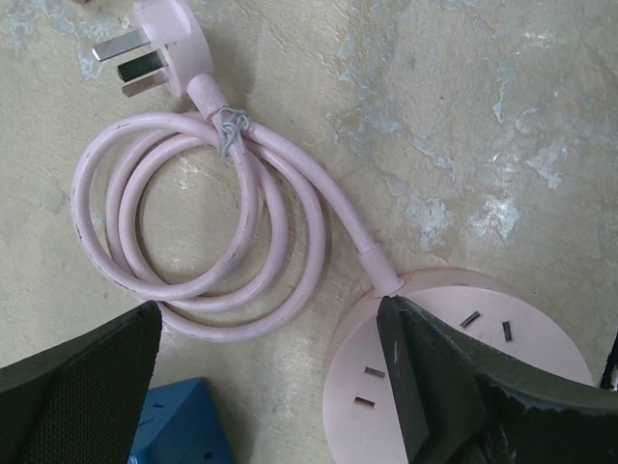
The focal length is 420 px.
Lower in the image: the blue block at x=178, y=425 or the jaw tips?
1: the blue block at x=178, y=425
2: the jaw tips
1
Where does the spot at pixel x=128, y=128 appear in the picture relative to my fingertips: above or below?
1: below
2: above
2
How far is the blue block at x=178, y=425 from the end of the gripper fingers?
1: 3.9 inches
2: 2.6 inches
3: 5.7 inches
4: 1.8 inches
2
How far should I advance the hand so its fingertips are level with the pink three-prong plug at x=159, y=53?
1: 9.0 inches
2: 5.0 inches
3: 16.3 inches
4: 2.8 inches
4
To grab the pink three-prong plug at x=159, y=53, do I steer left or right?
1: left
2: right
1
